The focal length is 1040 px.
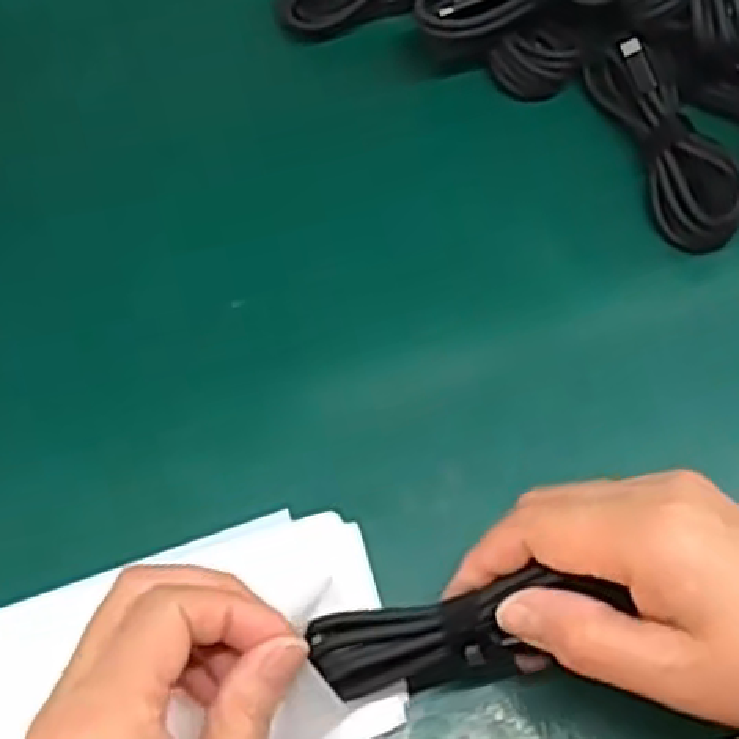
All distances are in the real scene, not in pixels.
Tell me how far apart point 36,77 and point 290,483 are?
240 millimetres

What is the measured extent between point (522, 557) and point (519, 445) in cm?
9.9

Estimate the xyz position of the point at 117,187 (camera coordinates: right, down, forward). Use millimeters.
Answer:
(-116, -83, 480)

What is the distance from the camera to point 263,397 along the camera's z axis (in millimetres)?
433

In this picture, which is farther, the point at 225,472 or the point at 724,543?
the point at 225,472

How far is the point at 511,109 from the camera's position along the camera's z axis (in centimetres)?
48.2

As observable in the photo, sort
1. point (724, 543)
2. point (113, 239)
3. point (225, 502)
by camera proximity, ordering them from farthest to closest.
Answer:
1. point (113, 239)
2. point (225, 502)
3. point (724, 543)

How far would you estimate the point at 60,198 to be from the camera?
47.8cm

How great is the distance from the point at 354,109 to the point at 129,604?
0.911 feet

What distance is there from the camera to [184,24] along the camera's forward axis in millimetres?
523

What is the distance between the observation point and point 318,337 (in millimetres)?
440

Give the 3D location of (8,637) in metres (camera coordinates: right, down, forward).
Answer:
(-0.134, 0.099, 0.395)

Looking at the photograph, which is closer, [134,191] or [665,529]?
[665,529]

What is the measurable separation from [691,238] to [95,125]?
11.01 inches

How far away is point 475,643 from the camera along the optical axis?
13.05 inches

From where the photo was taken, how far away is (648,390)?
16.83 inches

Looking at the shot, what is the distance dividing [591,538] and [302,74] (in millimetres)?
304

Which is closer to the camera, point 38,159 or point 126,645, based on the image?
point 126,645

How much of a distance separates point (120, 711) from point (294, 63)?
338mm

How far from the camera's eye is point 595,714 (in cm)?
37.1

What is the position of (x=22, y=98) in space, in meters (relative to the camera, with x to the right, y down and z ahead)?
(-0.165, -0.129, 0.497)

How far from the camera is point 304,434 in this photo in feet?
1.405

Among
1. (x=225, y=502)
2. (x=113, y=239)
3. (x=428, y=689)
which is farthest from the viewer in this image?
(x=113, y=239)
